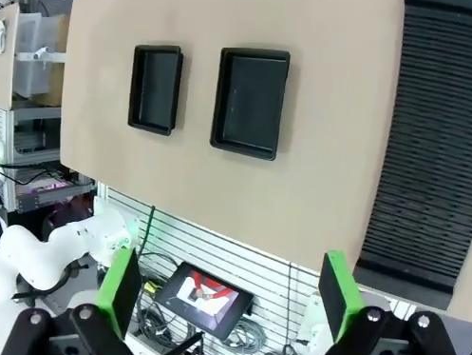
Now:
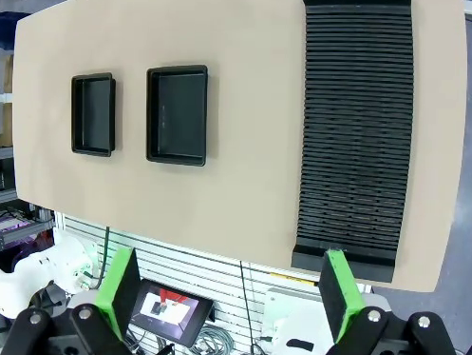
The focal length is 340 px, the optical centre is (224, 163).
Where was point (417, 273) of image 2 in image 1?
[471, 302]
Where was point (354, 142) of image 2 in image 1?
[437, 160]
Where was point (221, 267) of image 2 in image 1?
[268, 263]
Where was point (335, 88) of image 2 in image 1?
[426, 100]
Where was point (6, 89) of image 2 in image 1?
[58, 49]
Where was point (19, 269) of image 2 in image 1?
[54, 239]
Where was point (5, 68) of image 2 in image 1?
[59, 26]
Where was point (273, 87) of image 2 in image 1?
[359, 87]
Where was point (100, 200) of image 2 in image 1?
[151, 178]
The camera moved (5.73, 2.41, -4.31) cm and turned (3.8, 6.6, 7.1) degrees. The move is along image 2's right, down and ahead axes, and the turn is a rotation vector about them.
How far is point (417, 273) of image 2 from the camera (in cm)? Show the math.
Match in image 1: (471, 302)
Lens distortion: too large to triangulate
Estimated depth ≈ 51.1 cm
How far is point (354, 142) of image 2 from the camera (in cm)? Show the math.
Match in image 1: (437, 160)
Lens distortion: too large to triangulate
Estimated depth ≈ 51.8 cm
